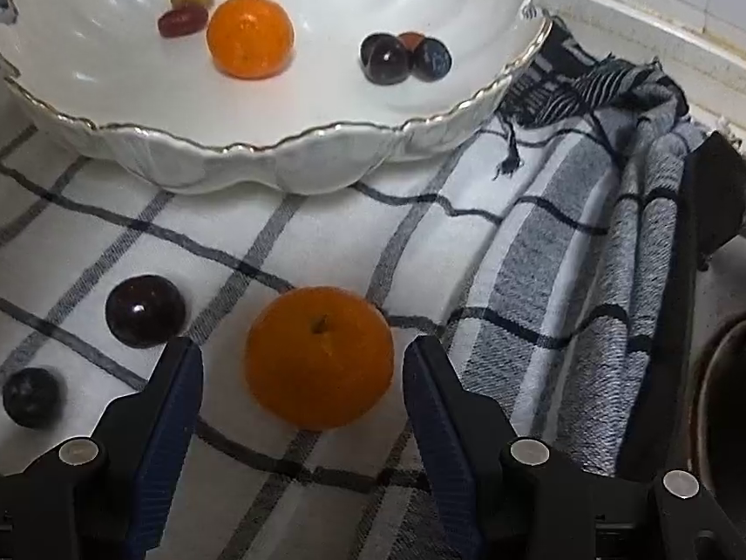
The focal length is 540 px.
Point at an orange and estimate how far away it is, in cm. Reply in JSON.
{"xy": [319, 357], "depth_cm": 14.7}
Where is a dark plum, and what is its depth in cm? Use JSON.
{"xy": [145, 310], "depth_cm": 17.2}
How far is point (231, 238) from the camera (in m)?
0.219
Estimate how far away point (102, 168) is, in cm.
24.7
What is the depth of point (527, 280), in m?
0.191
